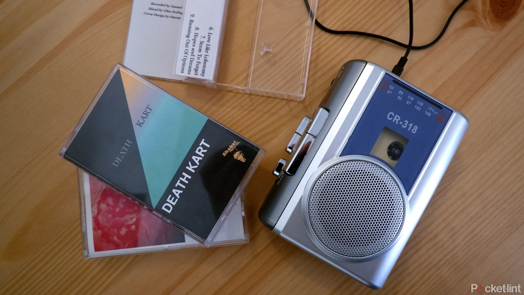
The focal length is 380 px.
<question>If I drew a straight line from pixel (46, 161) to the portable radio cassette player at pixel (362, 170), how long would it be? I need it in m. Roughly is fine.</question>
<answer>0.22m</answer>
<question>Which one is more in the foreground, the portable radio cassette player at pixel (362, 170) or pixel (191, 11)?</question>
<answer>the portable radio cassette player at pixel (362, 170)</answer>
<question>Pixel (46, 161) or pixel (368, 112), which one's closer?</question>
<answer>pixel (368, 112)</answer>
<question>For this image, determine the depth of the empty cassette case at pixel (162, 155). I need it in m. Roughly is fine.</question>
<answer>0.24m</answer>
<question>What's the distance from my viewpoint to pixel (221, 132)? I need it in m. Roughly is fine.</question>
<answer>0.24m</answer>
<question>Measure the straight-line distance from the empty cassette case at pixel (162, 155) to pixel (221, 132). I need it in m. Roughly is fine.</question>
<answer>0.04m</answer>
